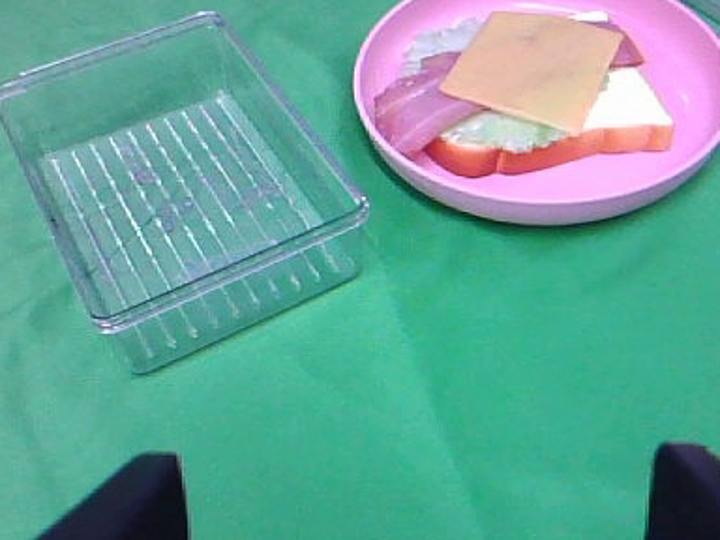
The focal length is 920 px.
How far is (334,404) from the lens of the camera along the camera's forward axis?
0.417 m

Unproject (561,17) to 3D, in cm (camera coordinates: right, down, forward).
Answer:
(11.9, -14.9, 54.2)

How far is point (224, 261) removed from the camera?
0.478 m

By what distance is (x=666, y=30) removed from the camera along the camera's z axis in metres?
0.542

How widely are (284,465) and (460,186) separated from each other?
164 mm

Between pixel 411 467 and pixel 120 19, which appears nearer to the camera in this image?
pixel 411 467

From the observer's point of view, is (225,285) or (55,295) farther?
(55,295)

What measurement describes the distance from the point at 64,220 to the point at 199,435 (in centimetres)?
16.3

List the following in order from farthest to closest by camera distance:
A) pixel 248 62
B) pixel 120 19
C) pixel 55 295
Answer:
pixel 120 19 > pixel 248 62 > pixel 55 295

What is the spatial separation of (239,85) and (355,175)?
9.2cm

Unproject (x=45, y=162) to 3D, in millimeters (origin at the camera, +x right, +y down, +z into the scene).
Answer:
(-177, -61, 536)

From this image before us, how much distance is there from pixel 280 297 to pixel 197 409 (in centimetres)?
6.6

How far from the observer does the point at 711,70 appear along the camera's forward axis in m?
0.513

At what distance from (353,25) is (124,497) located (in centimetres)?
53.3

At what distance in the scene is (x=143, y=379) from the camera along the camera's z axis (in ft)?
1.421

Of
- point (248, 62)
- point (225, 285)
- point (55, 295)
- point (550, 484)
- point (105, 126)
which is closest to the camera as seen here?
point (550, 484)

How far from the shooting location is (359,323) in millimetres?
445

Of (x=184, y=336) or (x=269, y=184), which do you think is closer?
(x=184, y=336)

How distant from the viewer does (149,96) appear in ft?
1.799

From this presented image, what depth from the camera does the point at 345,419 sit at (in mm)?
411

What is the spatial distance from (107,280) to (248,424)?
0.118m

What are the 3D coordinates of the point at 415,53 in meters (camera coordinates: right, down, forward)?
(0.033, -0.127, 0.543)

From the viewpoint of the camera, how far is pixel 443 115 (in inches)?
19.62
